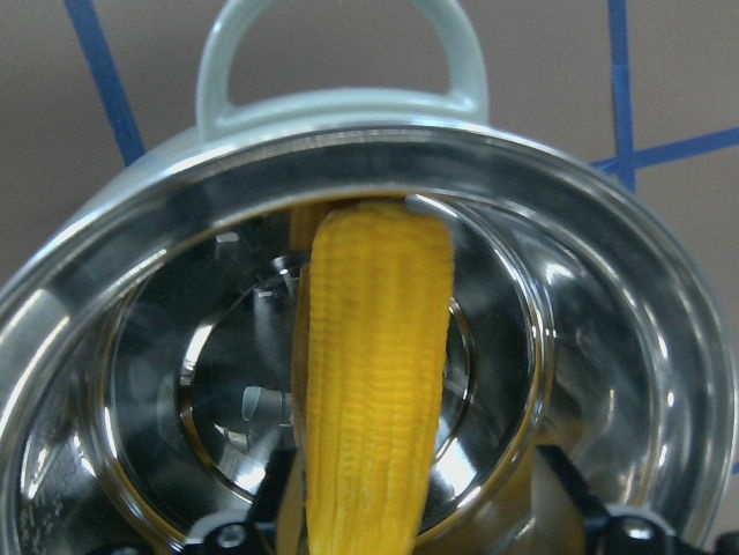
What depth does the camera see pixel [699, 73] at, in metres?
0.282 metres, roughly.
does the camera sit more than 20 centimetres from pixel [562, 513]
no
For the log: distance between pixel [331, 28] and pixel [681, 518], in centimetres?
They're about 23.9 centimetres apart.
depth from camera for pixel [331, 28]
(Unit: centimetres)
23.5 centimetres.
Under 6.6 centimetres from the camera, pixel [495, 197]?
no
